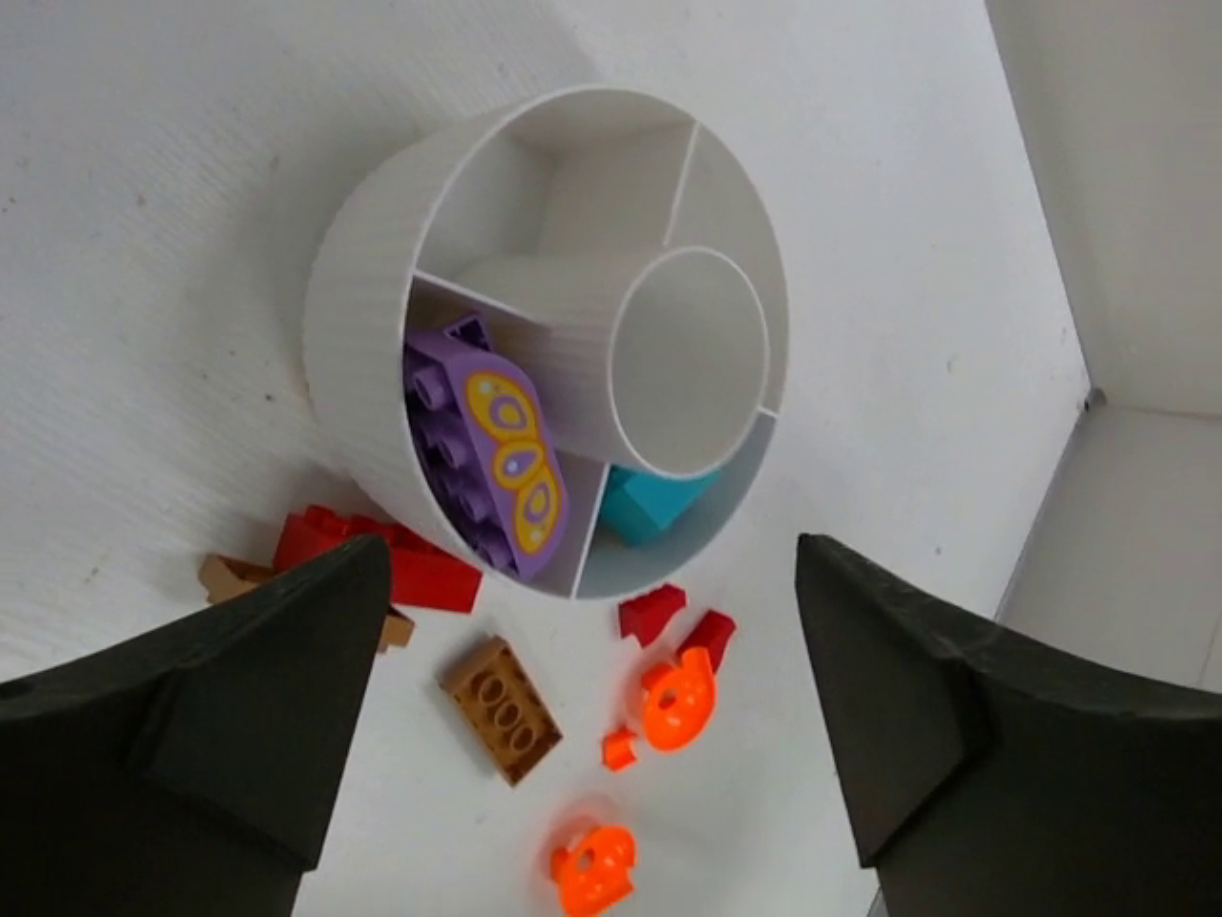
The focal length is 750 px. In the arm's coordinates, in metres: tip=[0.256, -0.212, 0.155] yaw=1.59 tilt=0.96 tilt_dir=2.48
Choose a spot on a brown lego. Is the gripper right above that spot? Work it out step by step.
Brown lego: at (489, 686)
Where the gripper would land: (468, 508)
Error right in the picture ≈ 0.061 m
Error up in the picture ≈ -0.106 m
Picture right, in the arm's axes = (cos(yaw), sin(yaw)) = (cos(1.59), sin(1.59)) = (-0.019, 1.000)
Picture up, in the arm's axes = (-sin(yaw), cos(yaw)) = (-1.000, -0.019)
Move = error right × picture right + error up × picture up = 0.061 × (-0.019, 1.000) + (-0.106) × (-1.000, -0.019) = (0.105, 0.063) m
Target = tip + move = (0.256, -0.212) + (0.105, 0.063) = (0.361, -0.149) m
Distance to move = √(0.105² + 0.063²) = 0.122 m
Lined up (within 0.02 m)? 0.122 ≥ 0.02, so no
